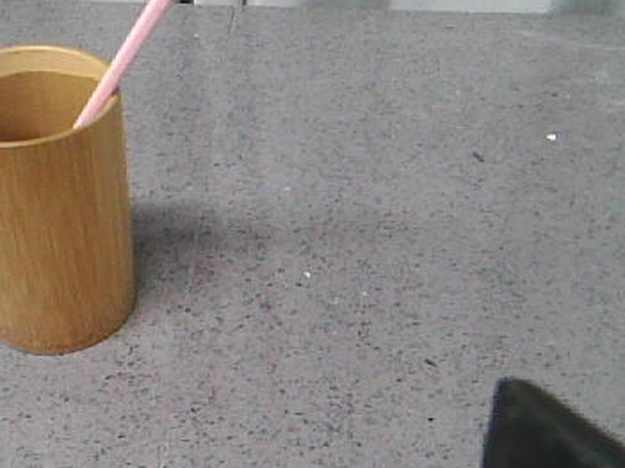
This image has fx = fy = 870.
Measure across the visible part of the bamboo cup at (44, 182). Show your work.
Physical size: about 14.5 cm
Opposite edges: (5, 49), (93, 342)
Apparent size = sqrt((93 - 5)^2 + (342 - 49)^2) = 306 px
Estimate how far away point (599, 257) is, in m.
0.475
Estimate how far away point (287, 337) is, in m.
0.436
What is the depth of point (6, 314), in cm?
41.6
